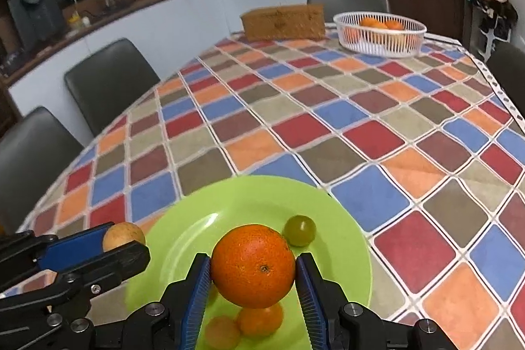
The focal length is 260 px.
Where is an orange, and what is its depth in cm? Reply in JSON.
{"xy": [252, 259], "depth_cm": 11.1}
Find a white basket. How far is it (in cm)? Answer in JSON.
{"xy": [372, 41], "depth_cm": 54.0}
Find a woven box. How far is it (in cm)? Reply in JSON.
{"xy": [300, 20], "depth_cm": 65.4}
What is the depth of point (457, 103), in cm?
35.3
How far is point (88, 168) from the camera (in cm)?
42.6
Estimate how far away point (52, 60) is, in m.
0.685
